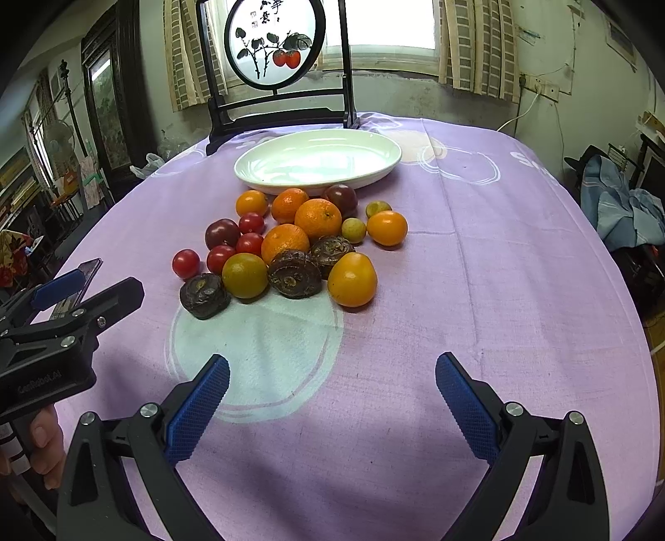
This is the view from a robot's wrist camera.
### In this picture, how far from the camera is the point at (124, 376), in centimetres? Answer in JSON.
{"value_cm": 16.5}

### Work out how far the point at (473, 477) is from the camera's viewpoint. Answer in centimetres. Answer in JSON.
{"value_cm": 10.5}

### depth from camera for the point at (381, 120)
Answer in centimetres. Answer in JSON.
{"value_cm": 53.7}

